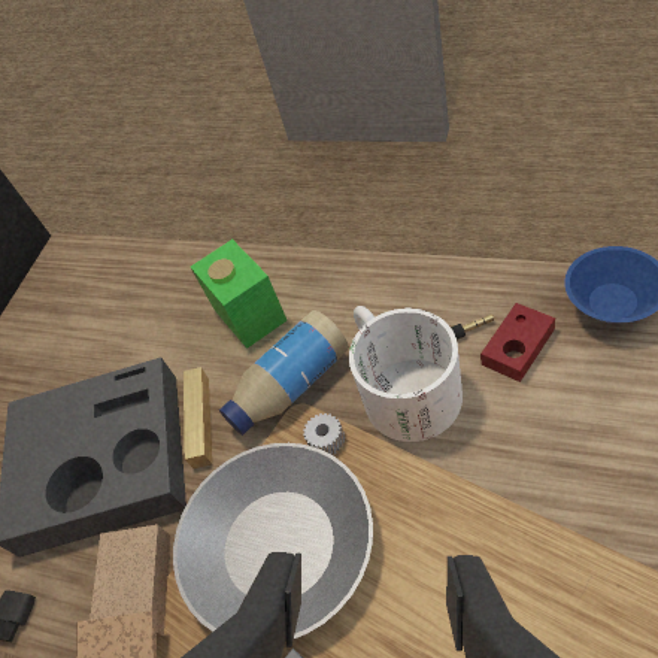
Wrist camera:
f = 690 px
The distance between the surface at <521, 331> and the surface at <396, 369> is 11.3 cm.
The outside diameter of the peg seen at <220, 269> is 2.4 cm.
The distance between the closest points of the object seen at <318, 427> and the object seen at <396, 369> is 2.4 cm.
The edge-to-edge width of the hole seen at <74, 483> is 5.1 cm.
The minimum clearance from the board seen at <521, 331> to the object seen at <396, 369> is 2.4 cm.
